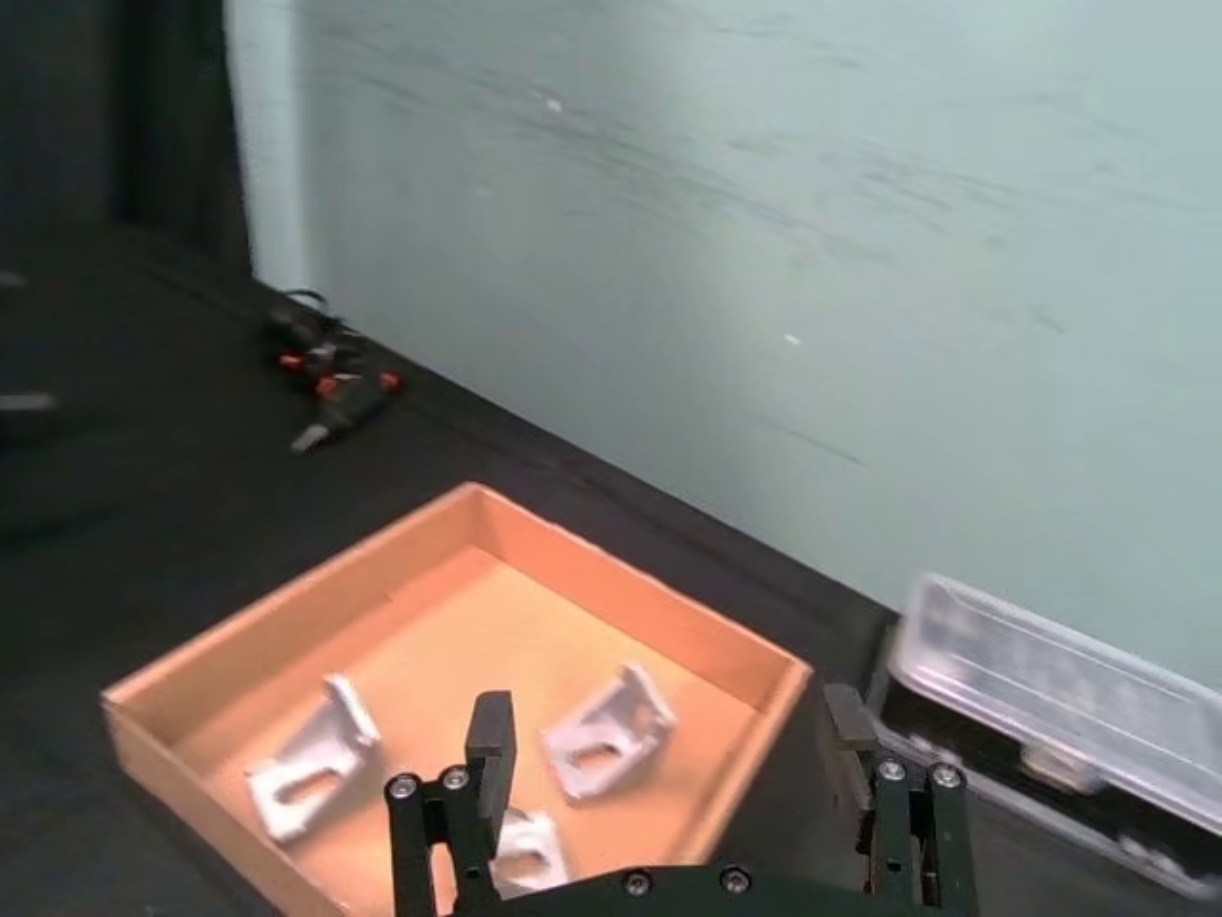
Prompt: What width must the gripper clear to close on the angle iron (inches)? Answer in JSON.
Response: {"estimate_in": 1.4}

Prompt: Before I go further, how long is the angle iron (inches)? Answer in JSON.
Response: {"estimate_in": 2.2}

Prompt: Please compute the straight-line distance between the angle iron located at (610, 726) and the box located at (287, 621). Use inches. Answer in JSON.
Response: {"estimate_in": 5.8}

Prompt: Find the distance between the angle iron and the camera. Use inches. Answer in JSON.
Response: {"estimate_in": 12.9}

